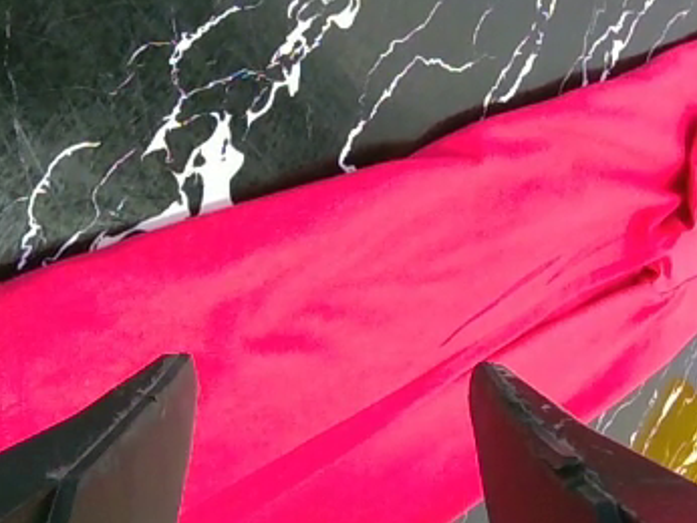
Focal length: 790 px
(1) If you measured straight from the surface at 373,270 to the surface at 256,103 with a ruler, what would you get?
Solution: The distance is about 8.5 cm.
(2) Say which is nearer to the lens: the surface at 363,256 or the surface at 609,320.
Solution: It's the surface at 363,256.
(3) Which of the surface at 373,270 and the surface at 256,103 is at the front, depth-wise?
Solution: The surface at 256,103, it seems.
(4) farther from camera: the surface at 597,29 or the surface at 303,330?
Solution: The surface at 597,29, by depth.
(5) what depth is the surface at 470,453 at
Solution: 40.5 cm or so.
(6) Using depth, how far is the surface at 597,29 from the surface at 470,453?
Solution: Approximately 21.7 cm.
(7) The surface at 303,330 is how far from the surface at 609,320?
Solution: Approximately 23.3 cm.
